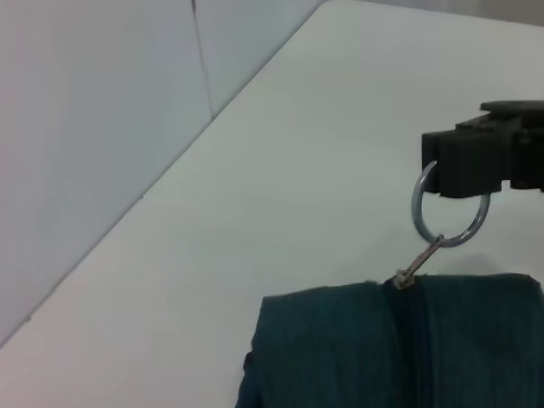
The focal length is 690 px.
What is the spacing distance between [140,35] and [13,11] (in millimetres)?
118

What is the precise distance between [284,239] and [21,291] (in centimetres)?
18.2

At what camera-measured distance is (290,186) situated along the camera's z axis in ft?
1.807

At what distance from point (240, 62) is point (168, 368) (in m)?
0.308

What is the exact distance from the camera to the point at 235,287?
478mm

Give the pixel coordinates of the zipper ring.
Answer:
(449, 215)

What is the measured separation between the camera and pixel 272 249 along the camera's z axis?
1.648 ft

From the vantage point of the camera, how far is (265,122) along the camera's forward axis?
2.015 ft

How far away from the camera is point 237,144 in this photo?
1.945 feet

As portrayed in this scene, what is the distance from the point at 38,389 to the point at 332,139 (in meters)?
0.304

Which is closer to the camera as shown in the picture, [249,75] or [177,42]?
[177,42]

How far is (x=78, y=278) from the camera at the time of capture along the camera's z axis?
0.491 meters

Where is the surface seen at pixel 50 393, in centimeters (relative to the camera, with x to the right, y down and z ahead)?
(-13.3, 11.5, 42.5)

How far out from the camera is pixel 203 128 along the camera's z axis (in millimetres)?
607

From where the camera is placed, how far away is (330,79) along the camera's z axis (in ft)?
2.165

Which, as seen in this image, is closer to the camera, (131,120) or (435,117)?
(131,120)

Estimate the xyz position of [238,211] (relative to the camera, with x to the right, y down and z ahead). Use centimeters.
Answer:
(-2.5, 0.6, 53.3)
